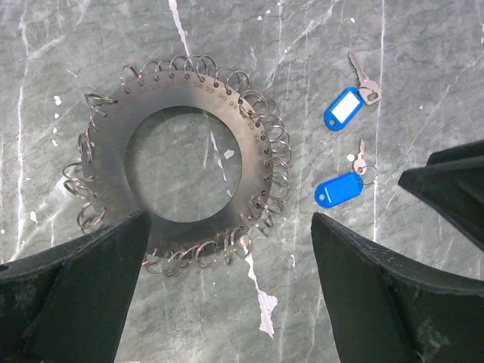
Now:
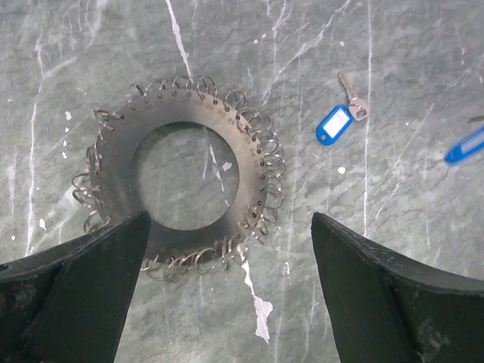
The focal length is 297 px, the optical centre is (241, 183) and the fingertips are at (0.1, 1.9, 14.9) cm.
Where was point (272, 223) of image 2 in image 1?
[277, 214]
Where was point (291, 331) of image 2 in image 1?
[297, 326]
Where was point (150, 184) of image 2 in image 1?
[147, 174]
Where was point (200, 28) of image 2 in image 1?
[199, 3]
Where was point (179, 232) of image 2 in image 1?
[179, 224]
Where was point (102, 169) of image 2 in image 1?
[95, 157]
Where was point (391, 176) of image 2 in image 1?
[403, 163]
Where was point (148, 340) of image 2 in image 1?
[148, 336]
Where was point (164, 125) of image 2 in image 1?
[161, 110]
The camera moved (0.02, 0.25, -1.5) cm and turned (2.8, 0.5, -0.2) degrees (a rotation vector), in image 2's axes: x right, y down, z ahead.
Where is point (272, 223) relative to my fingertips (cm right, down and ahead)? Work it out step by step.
Same point in image 1: (277, 214)
Lens distortion: small
Without the rotation = (277, 214) rotated by (-2.8, -0.5, 0.2) degrees = (274, 229)
Parallax in y = 229 - 223 = 6 px, too small to triangulate
Estimated depth ≈ 25.9 cm
Right of the camera = (x - centre x) · depth / focal length = (272 - 241) · 25.9 / 297 = 2.7 cm
Down from the camera = (y - centre y) · depth / focal length = (223 - 183) · 25.9 / 297 = 3.5 cm
Offset = (right, down, depth) - fingertips = (2.7, 3.5, 25.9) - (0.1, 1.9, 14.9) = (2.6, 1.6, 11.0) cm
Between the fingers? no
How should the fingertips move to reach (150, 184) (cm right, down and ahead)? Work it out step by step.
Same point in image 1: (147, 174)
Lens distortion: small
Without the rotation = (147, 174) rotated by (-2.8, -0.5, 0.2) degrees = (144, 188)
Parallax in x = 144 - 150 = -6 px, too small to triangulate
Estimated depth ≈ 23.5 cm
Right of the camera = (x - centre x) · depth / focal length = (150 - 241) · 23.5 / 297 = -7.2 cm
Down from the camera = (y - centre y) · depth / focal length = (184 - 183) · 23.5 / 297 = 0.1 cm
Offset = (right, down, depth) - fingertips = (-7.2, 0.1, 23.5) - (0.1, 1.9, 14.9) = (-7.3, -1.8, 8.6) cm
Between the fingers? no
